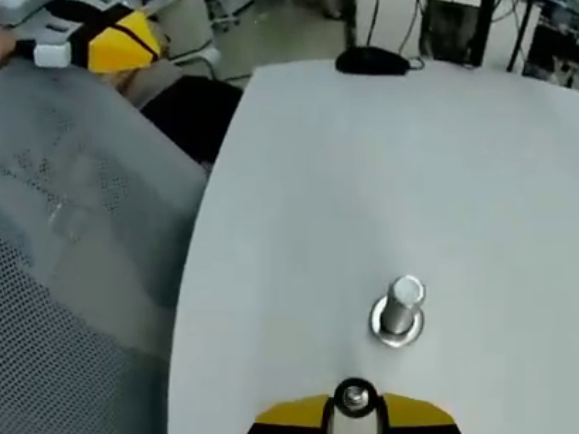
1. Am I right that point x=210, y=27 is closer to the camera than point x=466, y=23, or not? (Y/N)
N
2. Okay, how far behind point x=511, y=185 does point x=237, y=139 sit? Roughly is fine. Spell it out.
Eleven centimetres
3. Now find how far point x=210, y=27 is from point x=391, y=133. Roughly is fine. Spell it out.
Three hundred eighty-eight centimetres
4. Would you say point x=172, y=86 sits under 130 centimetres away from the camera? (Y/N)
Y
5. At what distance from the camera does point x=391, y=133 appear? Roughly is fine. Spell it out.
Thirty-one centimetres
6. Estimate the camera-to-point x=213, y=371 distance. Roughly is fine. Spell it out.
Twenty centimetres
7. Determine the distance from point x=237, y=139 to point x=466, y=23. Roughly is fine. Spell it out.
Two hundred thirty-four centimetres
